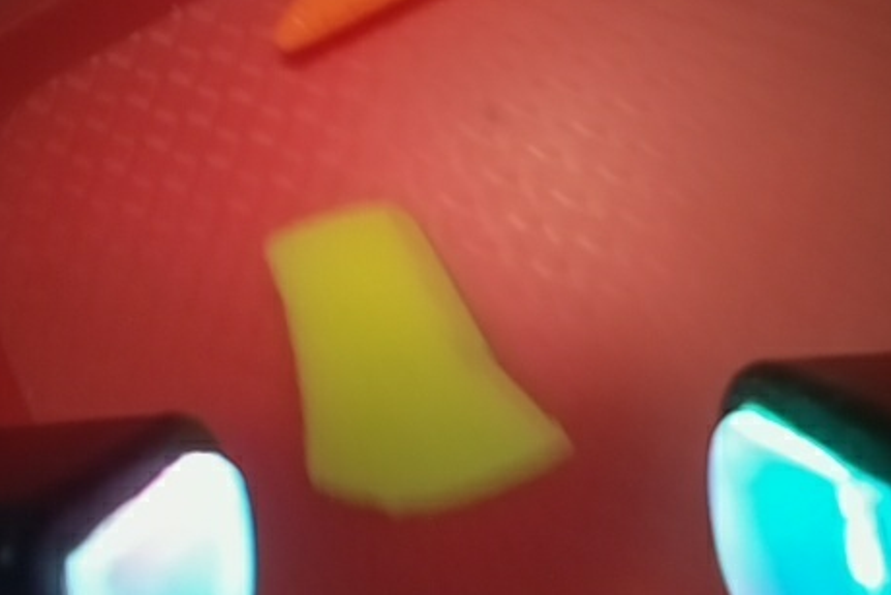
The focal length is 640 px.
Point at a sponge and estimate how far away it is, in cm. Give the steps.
Location: (419, 427)
Edge pixels: (279, 233), (469, 500)
Span in pixels = √((469 − 279)² + (500 − 233)²) = 328 px
True span ≈ 5.8 cm
Depth = focal length × true span ÷ span in pixels = 640 × 5.8 ÷ 328 = 11.3 cm
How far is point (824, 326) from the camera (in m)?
0.144
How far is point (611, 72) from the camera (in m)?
0.148
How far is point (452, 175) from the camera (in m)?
0.146
